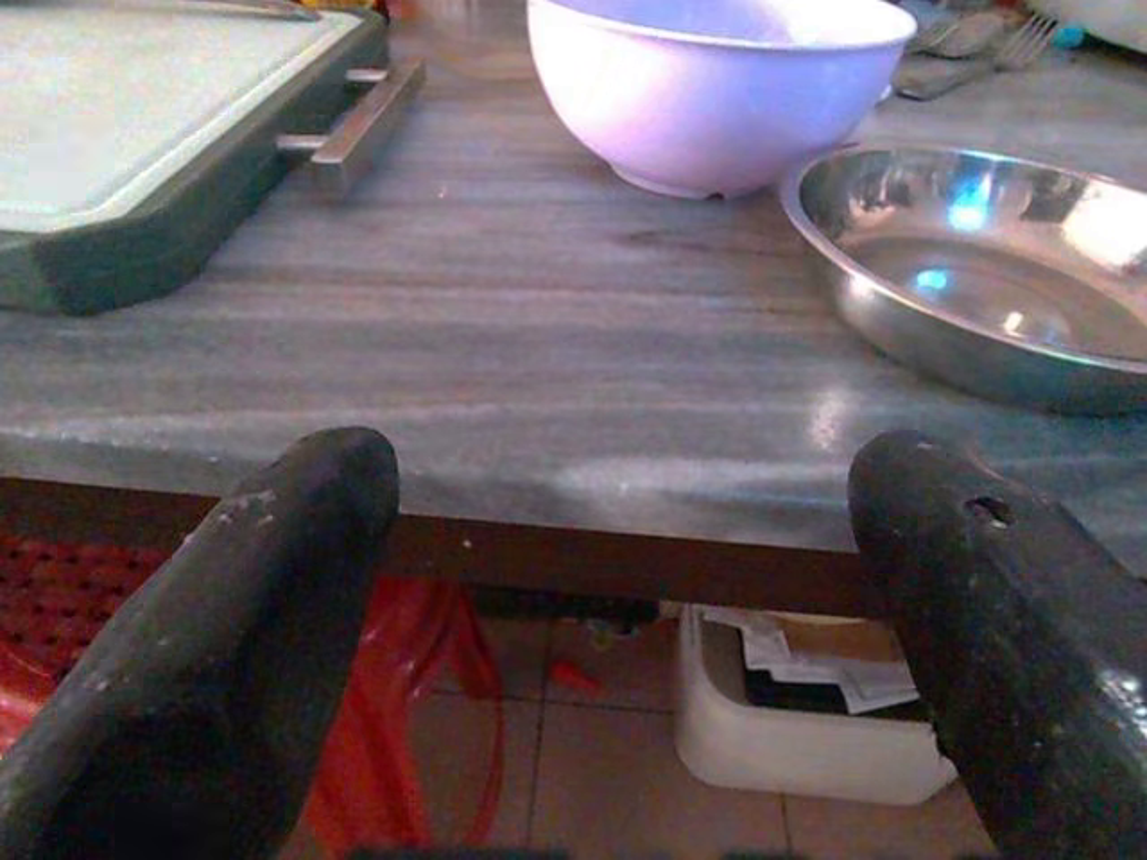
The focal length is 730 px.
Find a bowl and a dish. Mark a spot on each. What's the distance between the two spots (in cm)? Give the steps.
Bowl: at (717, 81), depth ≈ 22.1 cm
Dish: at (986, 269), depth ≈ 23.9 cm
Gap across the image ≈ 10.7 cm
Depth gap = 23.9 - 22.1 = 1.8 cm
Straight-line distance = √(gap across the image² + depth gap²) = √(10.7² + 1.8²) = 10.9 cm
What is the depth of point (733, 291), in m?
0.229
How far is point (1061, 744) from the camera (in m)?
0.061
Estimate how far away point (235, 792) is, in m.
0.062
